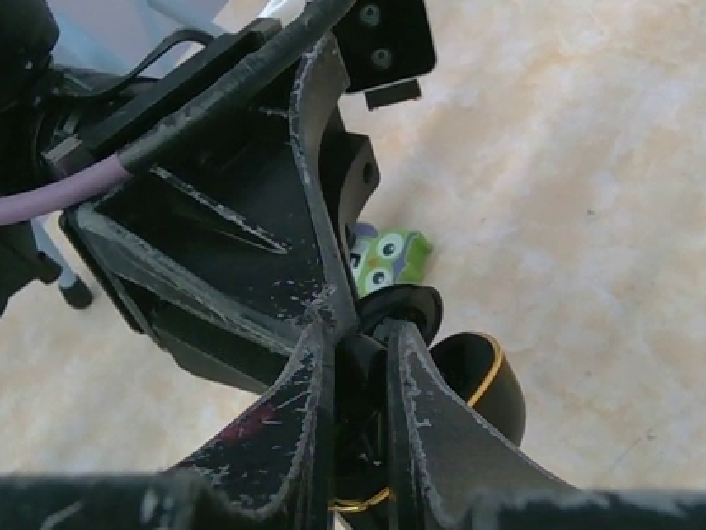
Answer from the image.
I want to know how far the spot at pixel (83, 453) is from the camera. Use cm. 49.4 centimetres
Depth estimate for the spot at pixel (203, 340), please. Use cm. 19.9 centimetres
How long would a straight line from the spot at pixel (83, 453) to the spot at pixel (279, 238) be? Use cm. 37.7 centimetres
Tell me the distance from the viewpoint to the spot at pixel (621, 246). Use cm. 37.1 centimetres
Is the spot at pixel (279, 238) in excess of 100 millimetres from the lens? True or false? true
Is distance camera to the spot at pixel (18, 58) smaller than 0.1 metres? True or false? false
